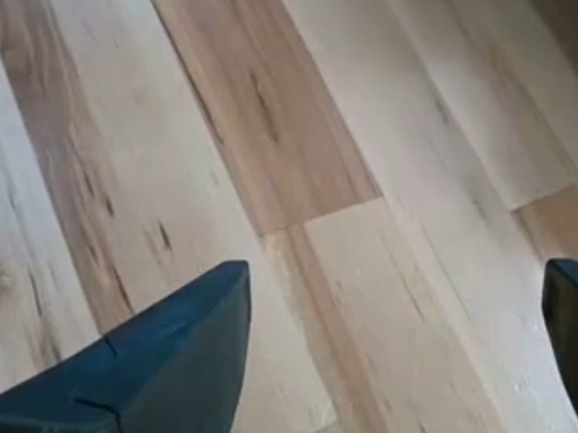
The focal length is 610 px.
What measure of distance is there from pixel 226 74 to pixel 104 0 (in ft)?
0.131

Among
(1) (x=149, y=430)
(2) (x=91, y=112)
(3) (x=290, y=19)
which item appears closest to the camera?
(1) (x=149, y=430)

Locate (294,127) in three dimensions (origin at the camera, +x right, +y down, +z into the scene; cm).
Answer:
(0.2, -2.7, 18.3)

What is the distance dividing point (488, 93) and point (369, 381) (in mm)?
121

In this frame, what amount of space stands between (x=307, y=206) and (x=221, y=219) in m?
0.026

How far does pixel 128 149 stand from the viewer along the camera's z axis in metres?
0.161

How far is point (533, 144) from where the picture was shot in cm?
21.8

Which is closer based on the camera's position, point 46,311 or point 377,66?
point 46,311

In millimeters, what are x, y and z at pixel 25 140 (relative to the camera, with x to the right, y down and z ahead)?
(-63, -19, 152)

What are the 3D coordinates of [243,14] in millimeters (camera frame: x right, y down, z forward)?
(-14, -65, 194)

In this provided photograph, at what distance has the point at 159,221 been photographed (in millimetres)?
155

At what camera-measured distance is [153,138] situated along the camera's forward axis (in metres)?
0.165

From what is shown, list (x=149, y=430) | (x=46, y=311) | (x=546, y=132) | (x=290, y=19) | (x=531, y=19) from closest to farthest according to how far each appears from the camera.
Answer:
(x=149, y=430) < (x=46, y=311) < (x=290, y=19) < (x=546, y=132) < (x=531, y=19)

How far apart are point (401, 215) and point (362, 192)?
0.014 metres

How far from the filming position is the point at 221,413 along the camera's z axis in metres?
0.092

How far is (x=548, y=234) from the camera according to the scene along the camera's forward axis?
20.1cm

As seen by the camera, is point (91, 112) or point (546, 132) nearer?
point (91, 112)

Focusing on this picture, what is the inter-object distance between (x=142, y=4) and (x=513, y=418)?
0.159 m

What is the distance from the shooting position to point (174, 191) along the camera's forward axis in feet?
0.526

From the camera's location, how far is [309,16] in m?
0.205

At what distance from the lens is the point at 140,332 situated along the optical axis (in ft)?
0.258

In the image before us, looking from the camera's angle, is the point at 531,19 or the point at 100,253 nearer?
the point at 100,253

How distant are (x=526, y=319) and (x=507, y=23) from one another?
0.422ft
